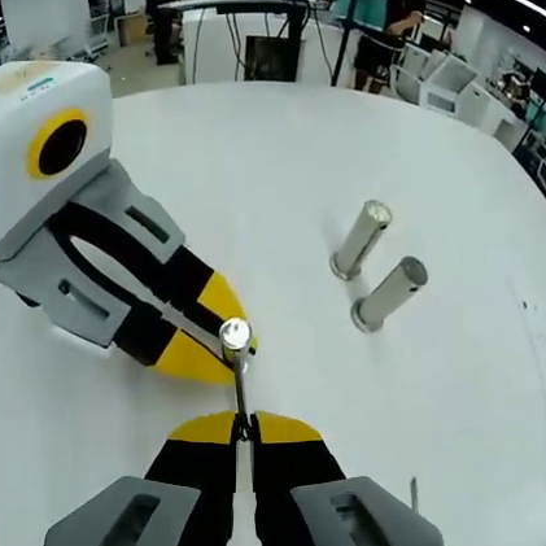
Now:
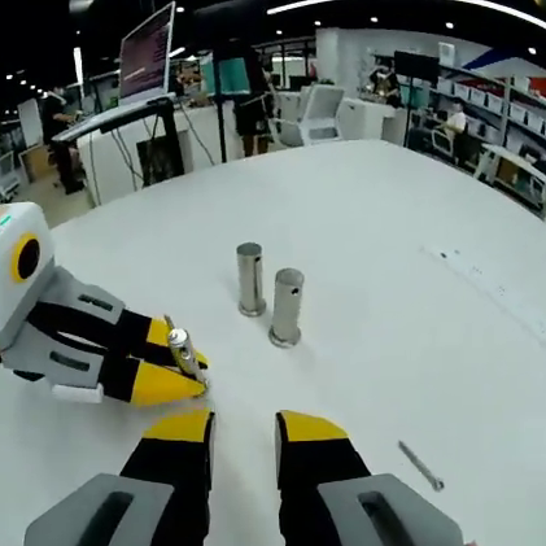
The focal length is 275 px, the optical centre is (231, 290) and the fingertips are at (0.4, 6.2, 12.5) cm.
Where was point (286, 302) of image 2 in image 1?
[396, 293]
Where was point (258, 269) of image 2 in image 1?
[377, 236]
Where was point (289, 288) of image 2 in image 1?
[409, 284]
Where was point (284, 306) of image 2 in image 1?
[390, 296]
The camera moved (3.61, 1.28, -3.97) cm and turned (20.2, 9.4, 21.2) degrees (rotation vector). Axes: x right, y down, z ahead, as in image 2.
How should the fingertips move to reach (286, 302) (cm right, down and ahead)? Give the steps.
Match in image 1: (396, 293)
Lens distortion: too large to triangulate
Estimated depth ~ 18.3 cm
Right of the camera = (x - centre x) * depth / focal length = (286 - 231) * 18.3 / 275 = 3.7 cm
Down from the camera = (y - centre y) * depth / focal length = (302 - 290) * 18.3 / 275 = 0.8 cm
Offset = (right, down, depth) - fingertips = (3.7, 0.8, 18.3) - (0.4, 6.2, 12.5) = (3.3, -5.4, 5.8) cm
Would the fingertips close on that exact spot? no
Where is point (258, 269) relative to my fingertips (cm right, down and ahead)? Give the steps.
Match in image 1: (377, 236)
Lens distortion: too large to triangulate
Estimated depth ~ 20.9 cm
Right of the camera = (x - centre x) * depth / focal length = (258 - 231) * 20.9 / 275 = 2.1 cm
Down from the camera = (y - centre y) * depth / focal length = (269 - 290) * 20.9 / 275 = -1.6 cm
Offset = (right, down, depth) - fingertips = (2.1, -1.6, 20.9) - (0.4, 6.2, 12.5) = (1.7, -7.8, 8.4) cm
Would the fingertips close on that exact spot? no
